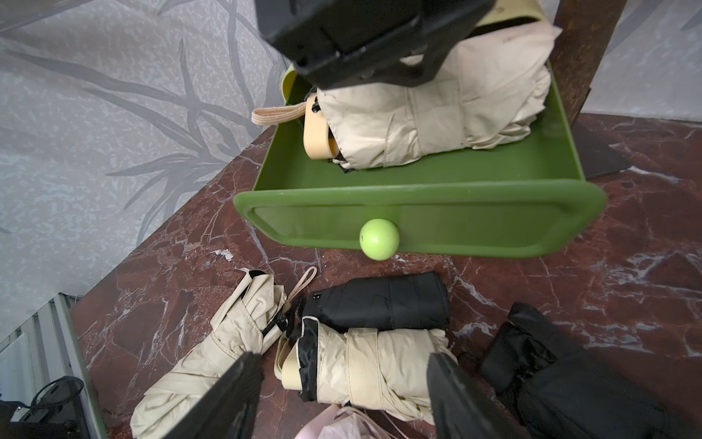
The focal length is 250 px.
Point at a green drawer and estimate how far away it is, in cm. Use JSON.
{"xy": [418, 212], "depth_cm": 12.5}
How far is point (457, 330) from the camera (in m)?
0.261
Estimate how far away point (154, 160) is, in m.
0.548
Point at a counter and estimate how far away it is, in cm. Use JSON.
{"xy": [569, 266], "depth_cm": 26.7}
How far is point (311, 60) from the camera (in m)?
0.088
